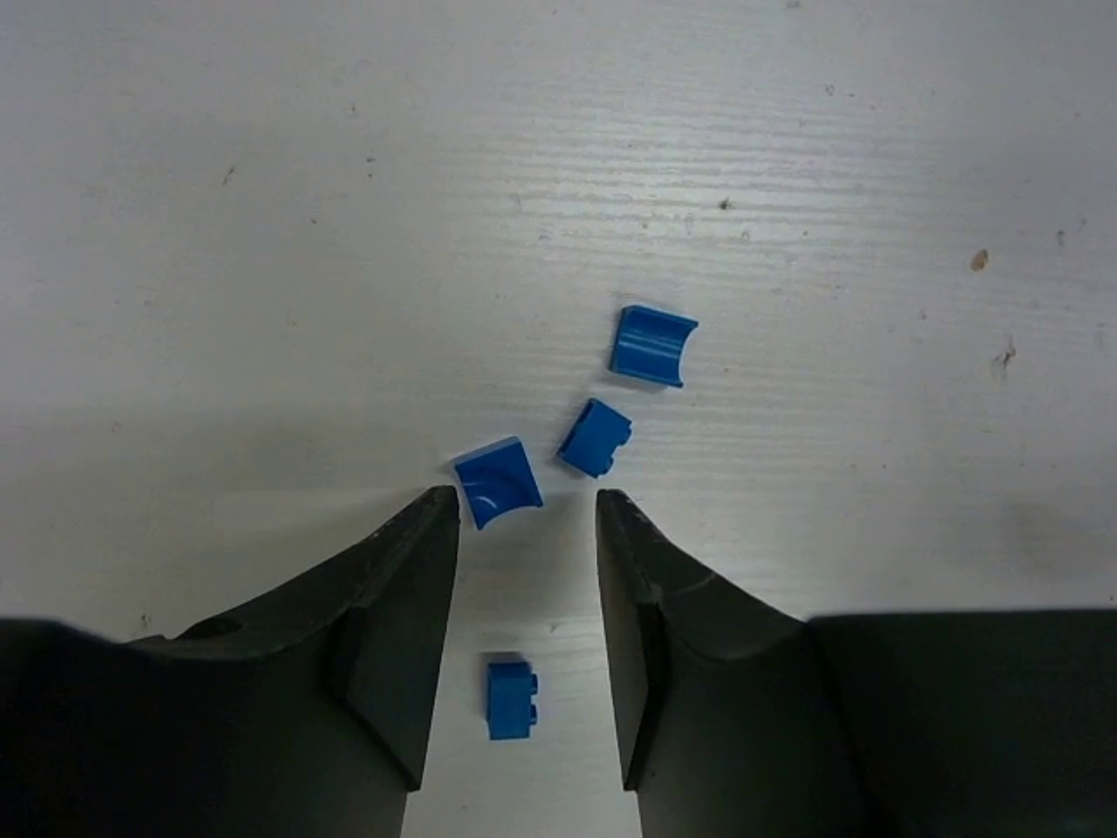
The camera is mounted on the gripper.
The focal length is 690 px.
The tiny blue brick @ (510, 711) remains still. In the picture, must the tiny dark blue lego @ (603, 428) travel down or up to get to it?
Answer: down
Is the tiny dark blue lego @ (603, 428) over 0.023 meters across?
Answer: no
